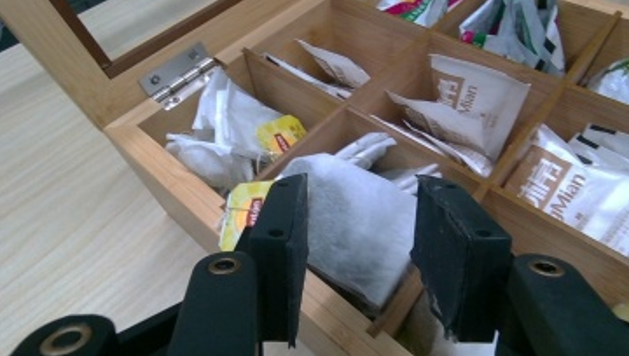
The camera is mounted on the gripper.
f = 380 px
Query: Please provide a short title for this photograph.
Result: Gripper Above a Wooden Tea Box
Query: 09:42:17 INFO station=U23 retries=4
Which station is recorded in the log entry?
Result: Station U23
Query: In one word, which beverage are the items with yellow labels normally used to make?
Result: Tea
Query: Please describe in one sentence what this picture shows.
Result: A black two-fingered gripper is positioned over an open wooden box whose compartments hold tea bags and paper sachets.
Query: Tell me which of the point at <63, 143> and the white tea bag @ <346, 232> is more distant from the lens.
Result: point at <63, 143>
